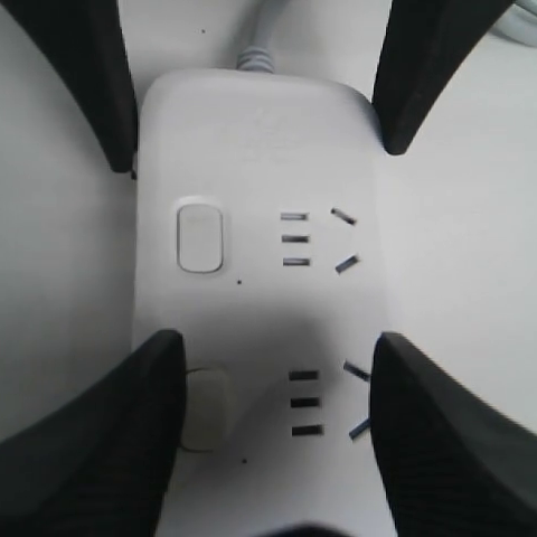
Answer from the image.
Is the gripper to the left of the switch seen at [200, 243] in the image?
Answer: No.
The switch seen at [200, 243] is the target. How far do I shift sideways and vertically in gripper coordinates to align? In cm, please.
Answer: 2.0 to the left, 2.5 up
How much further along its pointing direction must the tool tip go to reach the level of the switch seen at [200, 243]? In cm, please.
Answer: 3.3
